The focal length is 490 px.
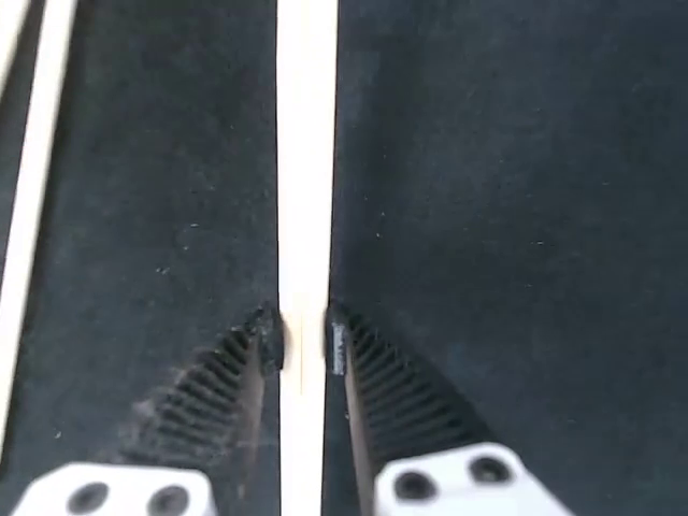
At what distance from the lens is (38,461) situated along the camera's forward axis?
0.523ft

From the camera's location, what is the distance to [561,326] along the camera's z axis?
162 mm

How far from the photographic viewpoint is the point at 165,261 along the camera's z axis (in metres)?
0.147

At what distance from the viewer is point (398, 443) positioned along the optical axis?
87mm

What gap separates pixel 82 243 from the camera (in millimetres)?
144

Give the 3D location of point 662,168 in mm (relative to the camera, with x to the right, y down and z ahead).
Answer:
(101, -26, 152)

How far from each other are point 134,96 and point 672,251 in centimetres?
17.2

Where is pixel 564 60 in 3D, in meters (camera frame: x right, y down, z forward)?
(0.066, -0.055, 0.142)

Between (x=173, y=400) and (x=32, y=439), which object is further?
(x=32, y=439)

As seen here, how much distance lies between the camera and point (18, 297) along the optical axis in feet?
0.477

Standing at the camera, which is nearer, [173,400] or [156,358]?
[173,400]

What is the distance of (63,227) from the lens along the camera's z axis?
142 mm

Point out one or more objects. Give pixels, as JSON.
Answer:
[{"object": "held chopsticks", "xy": [306, 161]}]

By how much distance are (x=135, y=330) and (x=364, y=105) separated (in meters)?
0.097

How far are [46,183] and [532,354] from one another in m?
0.159

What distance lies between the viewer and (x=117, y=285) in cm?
14.8

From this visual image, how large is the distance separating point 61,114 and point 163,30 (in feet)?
0.120
